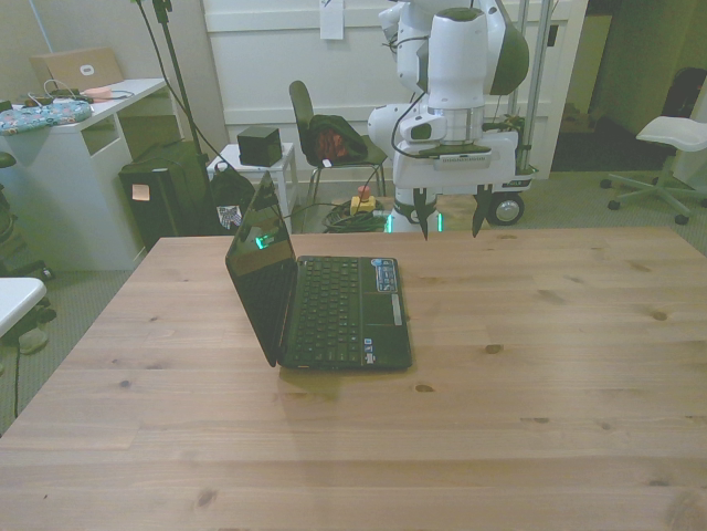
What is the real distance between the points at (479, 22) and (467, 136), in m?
0.149
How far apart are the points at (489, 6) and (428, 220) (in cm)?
37.8
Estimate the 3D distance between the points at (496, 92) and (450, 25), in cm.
16.8
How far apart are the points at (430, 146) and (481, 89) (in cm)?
10.6
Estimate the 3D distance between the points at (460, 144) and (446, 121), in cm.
4.5
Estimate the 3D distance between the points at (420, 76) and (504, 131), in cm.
15.8
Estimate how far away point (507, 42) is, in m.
0.667
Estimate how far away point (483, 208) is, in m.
0.728
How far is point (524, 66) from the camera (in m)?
0.680
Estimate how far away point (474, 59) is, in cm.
59.5
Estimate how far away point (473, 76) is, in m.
0.605
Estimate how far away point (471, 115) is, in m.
0.629
